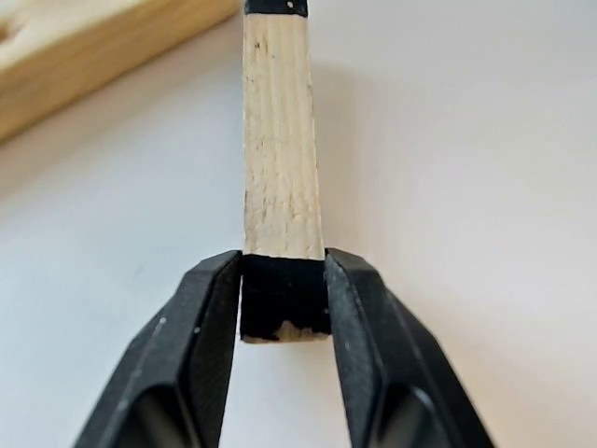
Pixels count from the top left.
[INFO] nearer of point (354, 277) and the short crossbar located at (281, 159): point (354, 277)
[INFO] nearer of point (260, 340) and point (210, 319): point (210, 319)
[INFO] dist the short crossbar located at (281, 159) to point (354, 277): 2.2 inches
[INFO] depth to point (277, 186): 4.1 inches
